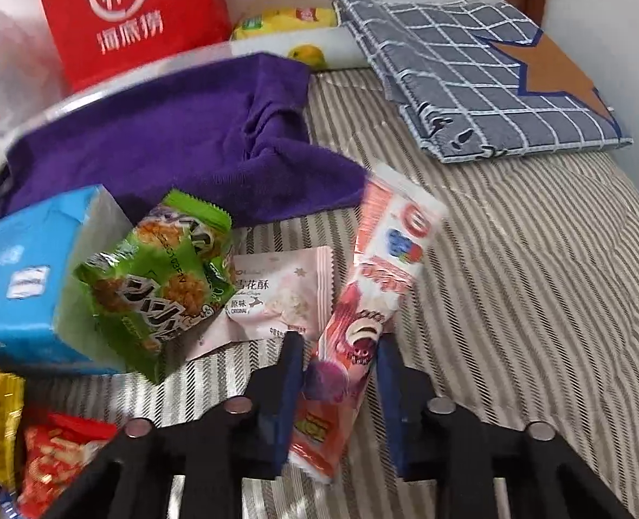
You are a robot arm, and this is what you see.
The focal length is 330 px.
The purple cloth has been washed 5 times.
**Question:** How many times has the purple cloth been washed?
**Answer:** The purple cloth has been washed 5 times.

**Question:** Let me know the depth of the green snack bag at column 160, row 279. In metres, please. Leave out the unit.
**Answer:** 0.123

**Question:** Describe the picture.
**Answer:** A black gripper is positioned around a long pink-and-red packet on a striped fabric surface, with other snack packets, a purple cloth and a folded checked cloth nearby.

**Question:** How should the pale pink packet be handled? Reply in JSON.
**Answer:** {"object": "pale pink packet", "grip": "gentle", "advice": "Hold it lightly by the sealed edge to avoid crushing the contents."}

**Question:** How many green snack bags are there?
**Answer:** There is one green snack bag.

